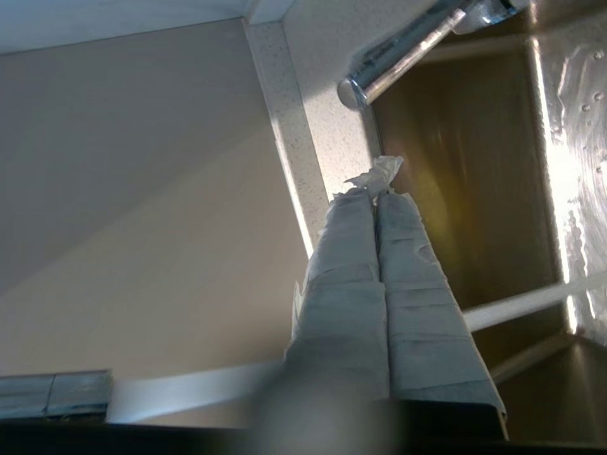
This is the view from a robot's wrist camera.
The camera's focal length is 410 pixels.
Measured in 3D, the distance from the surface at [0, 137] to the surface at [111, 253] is 17.5 centimeters.
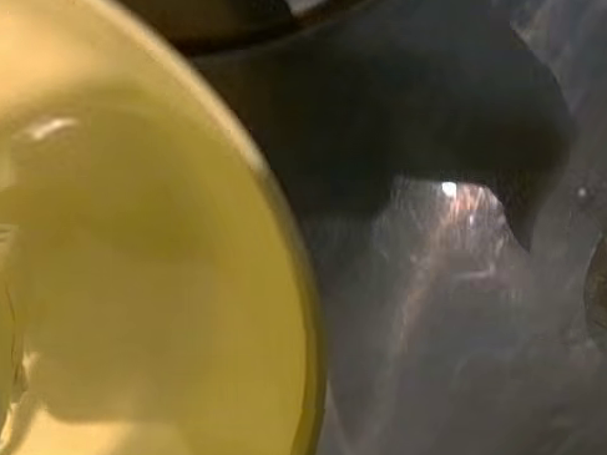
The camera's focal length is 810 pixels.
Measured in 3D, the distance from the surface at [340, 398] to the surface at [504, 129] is 6.2 centimeters.
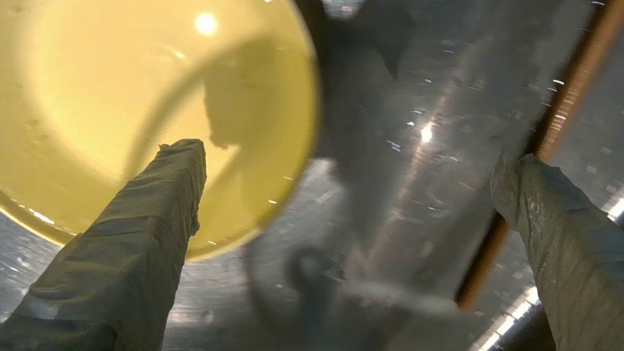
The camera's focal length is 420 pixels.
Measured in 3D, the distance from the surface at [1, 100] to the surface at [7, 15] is 2.9 centimeters.
